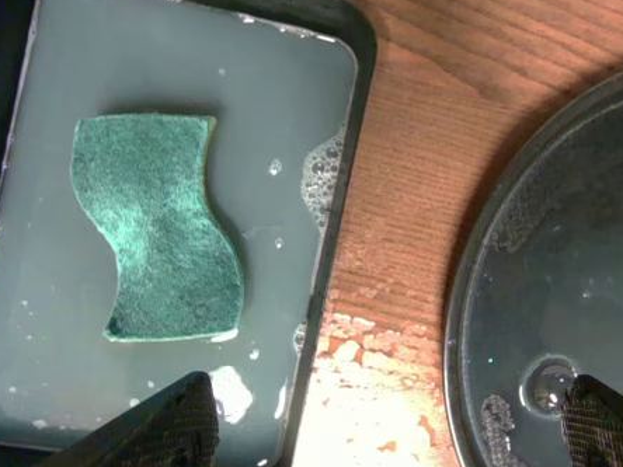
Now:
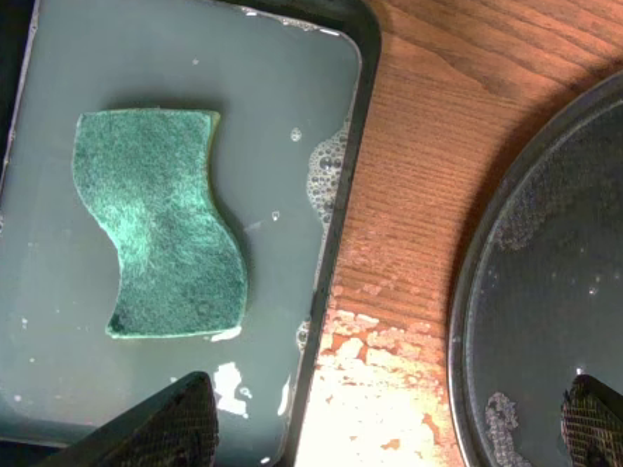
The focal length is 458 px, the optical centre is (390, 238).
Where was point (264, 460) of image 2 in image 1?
[261, 463]
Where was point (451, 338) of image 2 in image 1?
[446, 341]
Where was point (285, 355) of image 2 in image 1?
[282, 358]
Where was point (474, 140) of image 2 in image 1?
[469, 145]
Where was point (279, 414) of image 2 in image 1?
[277, 416]
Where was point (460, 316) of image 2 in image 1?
[456, 318]
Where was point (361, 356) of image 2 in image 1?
[357, 359]
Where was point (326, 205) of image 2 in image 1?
[322, 208]
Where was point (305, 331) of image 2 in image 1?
[301, 334]
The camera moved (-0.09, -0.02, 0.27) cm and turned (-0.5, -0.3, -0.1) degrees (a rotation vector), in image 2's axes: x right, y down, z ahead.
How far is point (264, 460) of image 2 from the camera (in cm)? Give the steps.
Match in image 1: (261, 463)
Lens distortion: small
Corrected for the turn = (261, 463) rotated by (0.5, 0.3, 0.1) degrees = (264, 458)
Disparity in y = 458 - 460 = -2 px, too small to triangulate
Depth by eye ≈ 26.3 cm
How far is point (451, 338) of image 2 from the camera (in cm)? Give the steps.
Match in image 1: (446, 341)
Lens distortion: small
Corrected for the turn = (446, 341) rotated by (0.5, 0.3, 0.1) degrees = (448, 337)
Disparity in x = 448 - 451 = -3 px, too small to triangulate
Depth by eye ≈ 27.0 cm
